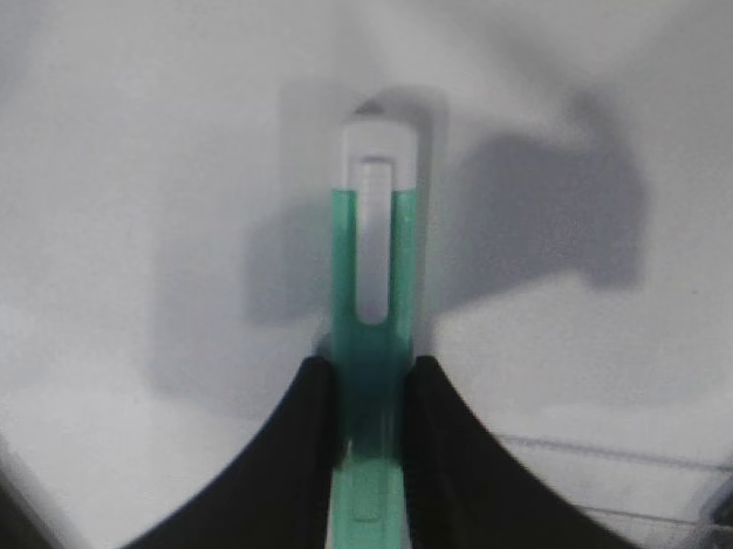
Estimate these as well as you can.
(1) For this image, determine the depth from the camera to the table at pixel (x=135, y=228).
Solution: around 112 mm
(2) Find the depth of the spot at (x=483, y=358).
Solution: around 122 mm
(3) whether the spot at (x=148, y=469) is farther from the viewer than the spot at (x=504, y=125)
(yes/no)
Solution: yes
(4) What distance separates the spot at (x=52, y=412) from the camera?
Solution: around 125 mm
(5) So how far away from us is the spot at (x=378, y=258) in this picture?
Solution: around 104 mm
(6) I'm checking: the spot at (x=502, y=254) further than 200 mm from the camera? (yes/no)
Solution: no
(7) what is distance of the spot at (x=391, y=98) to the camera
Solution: around 105 mm
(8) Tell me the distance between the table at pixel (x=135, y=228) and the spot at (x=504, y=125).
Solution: around 73 mm
